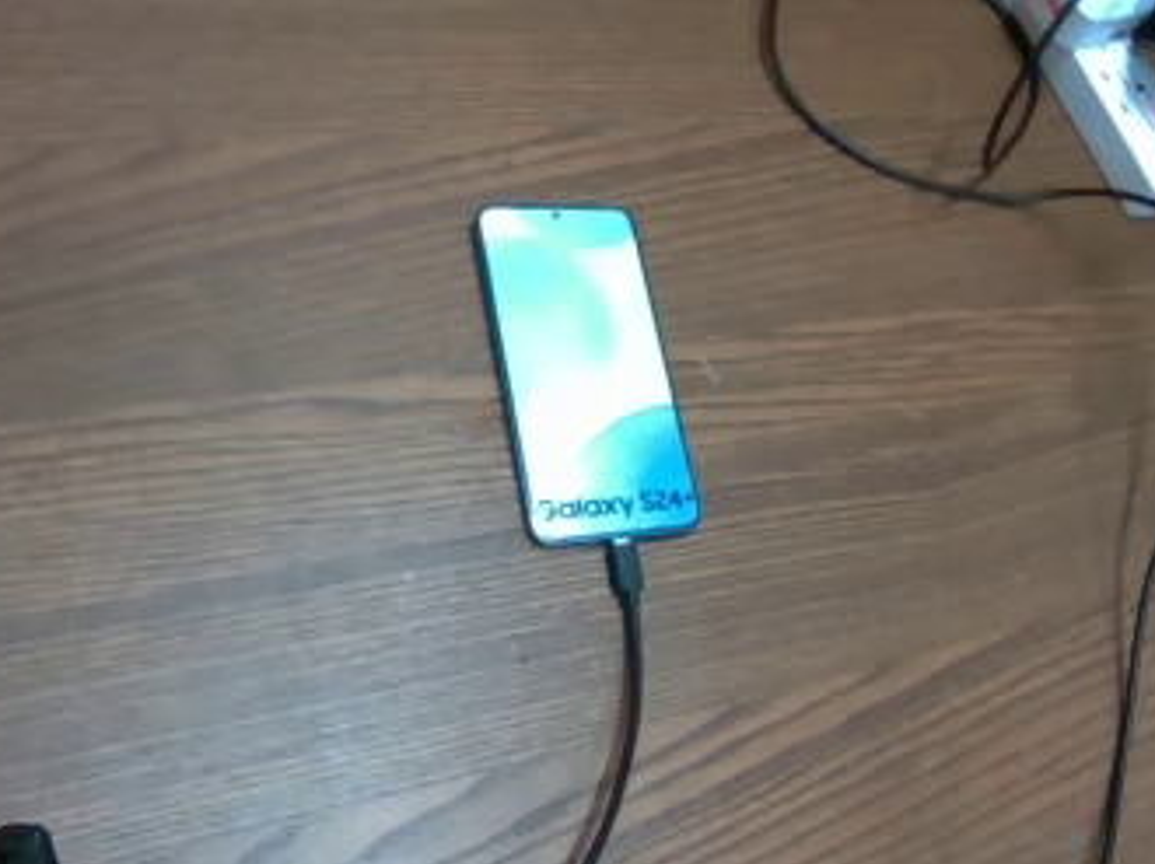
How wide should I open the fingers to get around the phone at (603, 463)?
7.5 centimeters
